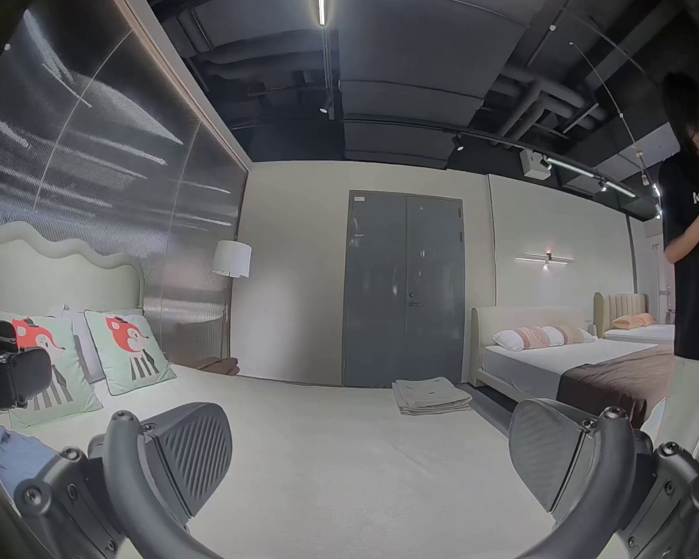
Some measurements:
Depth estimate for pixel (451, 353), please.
2.75m.

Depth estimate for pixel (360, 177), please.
3.02m.

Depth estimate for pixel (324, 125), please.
3.15m.

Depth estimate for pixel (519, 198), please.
2.91m.

